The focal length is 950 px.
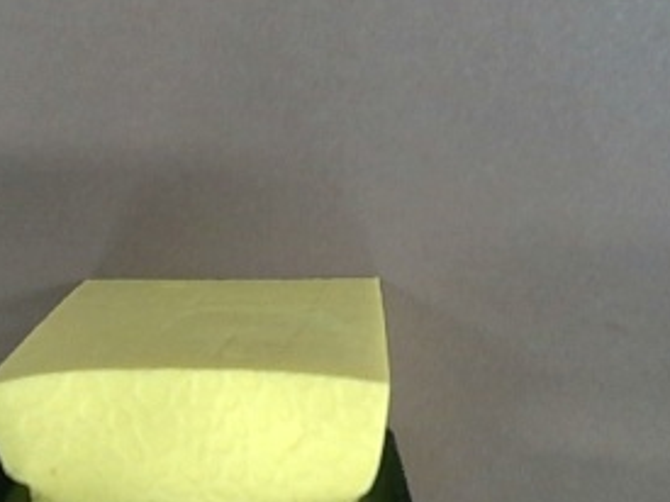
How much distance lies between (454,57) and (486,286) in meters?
0.05

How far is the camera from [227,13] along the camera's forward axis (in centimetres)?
18.6

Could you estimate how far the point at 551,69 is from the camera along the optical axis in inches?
7.40

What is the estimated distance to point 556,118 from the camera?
0.622ft

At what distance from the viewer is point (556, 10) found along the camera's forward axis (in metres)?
0.19

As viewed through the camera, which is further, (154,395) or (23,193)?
(23,193)

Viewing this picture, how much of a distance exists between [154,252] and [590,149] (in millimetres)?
91

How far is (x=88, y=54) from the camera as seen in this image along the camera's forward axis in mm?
188

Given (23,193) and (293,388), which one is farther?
(23,193)

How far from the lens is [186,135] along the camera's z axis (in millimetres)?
190

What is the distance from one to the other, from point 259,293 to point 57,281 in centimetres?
4.6

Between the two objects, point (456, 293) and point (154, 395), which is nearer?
point (154, 395)

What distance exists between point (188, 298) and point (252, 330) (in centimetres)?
2.8

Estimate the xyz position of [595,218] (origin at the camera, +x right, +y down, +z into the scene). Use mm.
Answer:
(52, -7, 193)

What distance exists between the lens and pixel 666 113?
0.19 m

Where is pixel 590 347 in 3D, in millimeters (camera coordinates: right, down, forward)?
(51, 19, 198)

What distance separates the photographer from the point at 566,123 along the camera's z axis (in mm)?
190

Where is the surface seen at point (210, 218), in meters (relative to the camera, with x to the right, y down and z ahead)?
(-0.026, -0.007, 0.193)

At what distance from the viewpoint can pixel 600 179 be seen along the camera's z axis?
0.629 feet

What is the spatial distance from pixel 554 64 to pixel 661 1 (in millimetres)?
24

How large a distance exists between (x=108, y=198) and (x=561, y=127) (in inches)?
3.66
